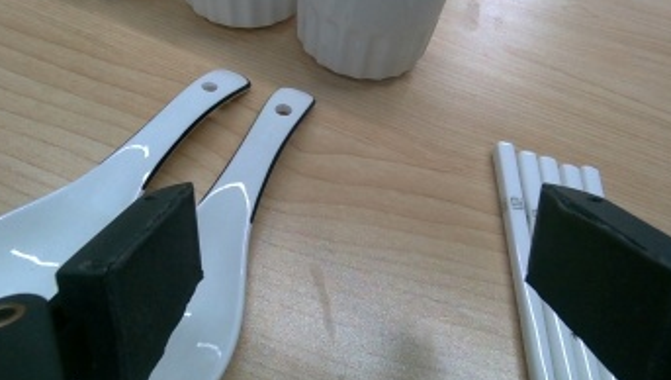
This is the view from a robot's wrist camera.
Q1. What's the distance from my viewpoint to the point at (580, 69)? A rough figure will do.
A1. Approx. 22 cm.

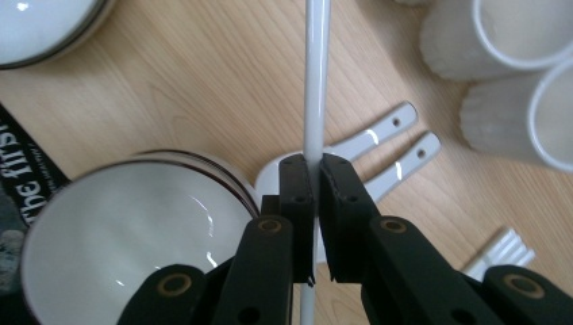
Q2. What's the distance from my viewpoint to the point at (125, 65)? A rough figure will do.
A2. Approx. 22 cm.

